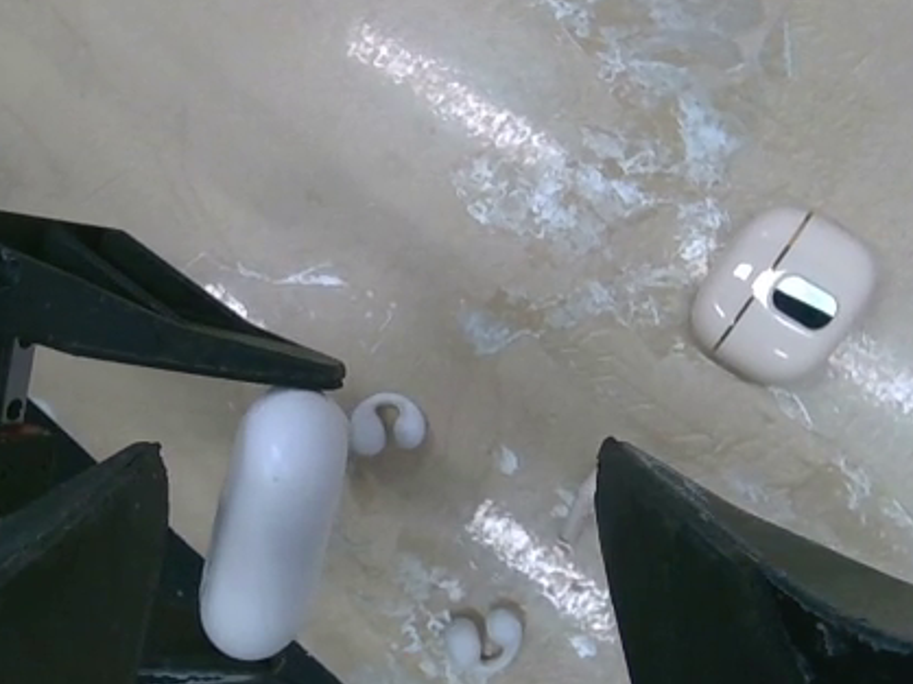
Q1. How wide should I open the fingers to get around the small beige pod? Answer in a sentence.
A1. Measured across, the small beige pod comes to 4.3 cm.

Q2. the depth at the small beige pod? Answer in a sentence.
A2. The z-distance from the camera to the small beige pod is 26.3 cm.

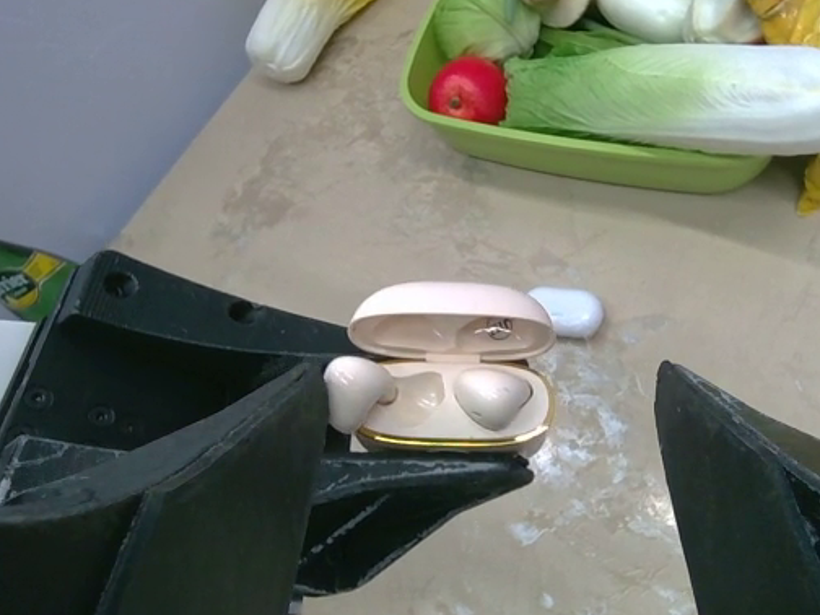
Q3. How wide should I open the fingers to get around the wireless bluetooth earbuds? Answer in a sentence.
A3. Measured across, the wireless bluetooth earbuds comes to 1.7 cm.

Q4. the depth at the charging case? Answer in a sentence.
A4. The z-distance from the camera to the charging case is 16.1 cm.

